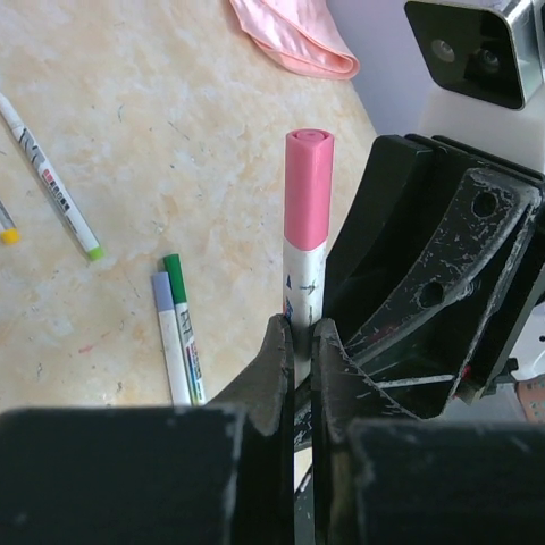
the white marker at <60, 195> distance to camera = 301 millimeters
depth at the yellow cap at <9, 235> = 274 millimeters
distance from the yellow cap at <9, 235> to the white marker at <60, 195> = 44 millimeters
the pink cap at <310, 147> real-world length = 32 millimeters
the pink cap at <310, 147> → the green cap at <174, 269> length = 270 millimeters
